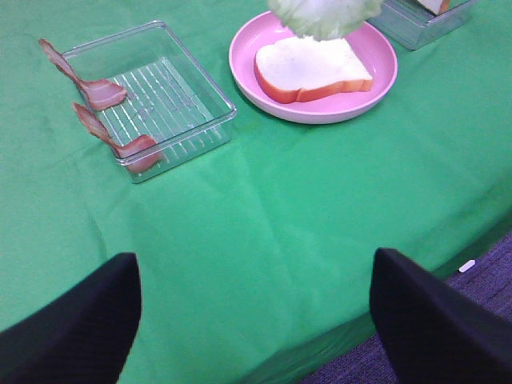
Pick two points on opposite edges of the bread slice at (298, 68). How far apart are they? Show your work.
Actual span ≈ 13.3 cm
Edge pixels: (256, 76), (358, 58)
Span in pixels = sqrt((358 - 256)^2 + (76 - 58)^2) = 104 px
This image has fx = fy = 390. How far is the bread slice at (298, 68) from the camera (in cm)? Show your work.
Distance from the camera = focal length * actual span / span in pixels = 390 * 13.3 / 104 = 49.9 cm
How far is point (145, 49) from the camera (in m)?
0.51
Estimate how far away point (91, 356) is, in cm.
8.7
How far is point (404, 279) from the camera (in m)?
0.10
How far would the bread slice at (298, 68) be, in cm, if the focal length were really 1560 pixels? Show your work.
Distance from the camera = focal length * actual span / span in pixels = 1560 * 13.3 / 104 = 199.5 cm
